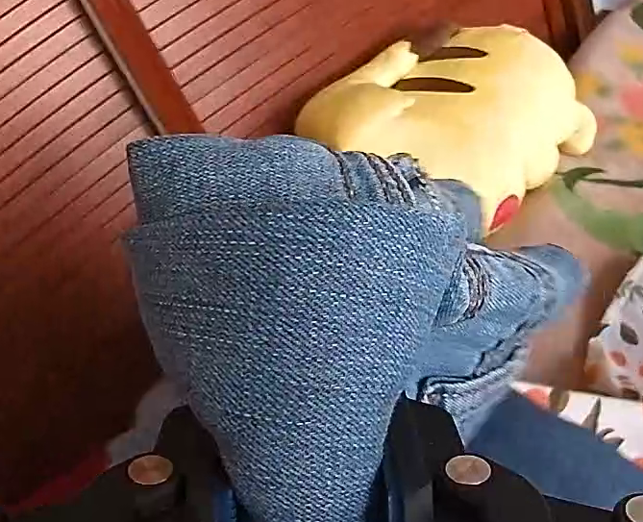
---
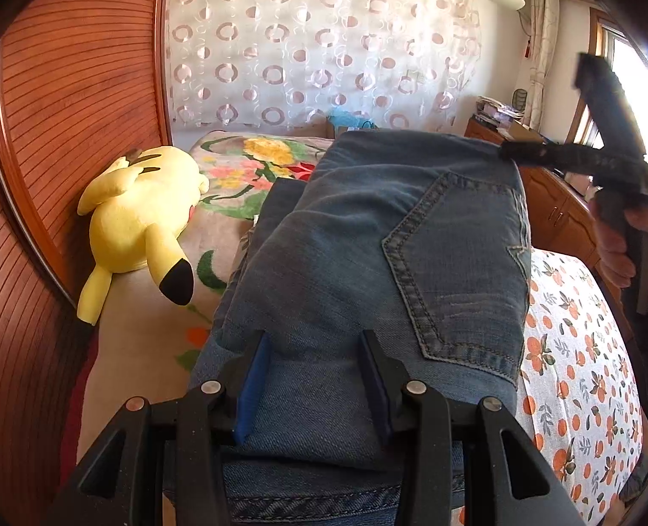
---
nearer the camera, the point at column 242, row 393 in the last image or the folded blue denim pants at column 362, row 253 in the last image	the point at column 242, row 393 in the last image
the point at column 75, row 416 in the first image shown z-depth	0.728 metres
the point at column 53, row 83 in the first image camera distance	0.560 metres
